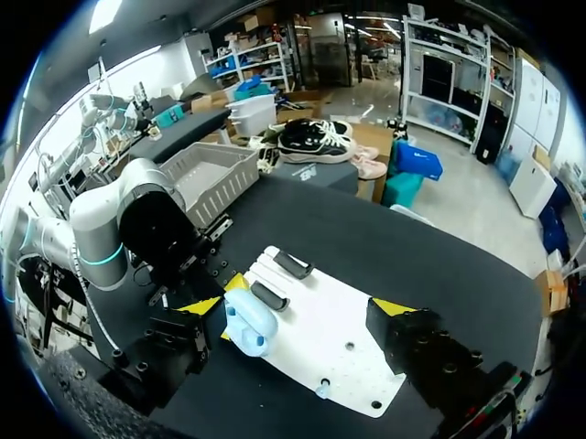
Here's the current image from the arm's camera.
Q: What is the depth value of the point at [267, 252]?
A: The point at [267, 252] appears at a camera distance of 33.2 centimetres.
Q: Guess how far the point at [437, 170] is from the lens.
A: From the lens, the point at [437, 170] is about 98.9 centimetres away.
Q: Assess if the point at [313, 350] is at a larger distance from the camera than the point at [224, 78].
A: no
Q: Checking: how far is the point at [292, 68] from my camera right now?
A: The camera depth at the point at [292, 68] is 242.1 centimetres.
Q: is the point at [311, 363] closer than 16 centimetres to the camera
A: no
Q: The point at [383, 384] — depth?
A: In camera coordinates, the point at [383, 384] has a depth of 17.5 centimetres.
